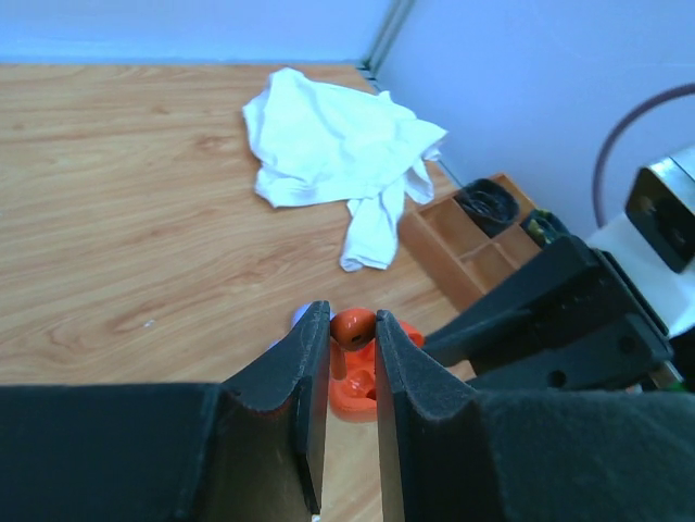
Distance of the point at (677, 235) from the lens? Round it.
18 centimeters
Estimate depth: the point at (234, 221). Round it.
48 centimeters
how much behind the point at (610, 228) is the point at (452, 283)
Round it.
33 centimeters
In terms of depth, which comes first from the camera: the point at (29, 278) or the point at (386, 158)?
The point at (29, 278)
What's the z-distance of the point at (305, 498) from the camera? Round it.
8 centimeters
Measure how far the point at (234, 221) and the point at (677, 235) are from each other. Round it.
41 centimeters
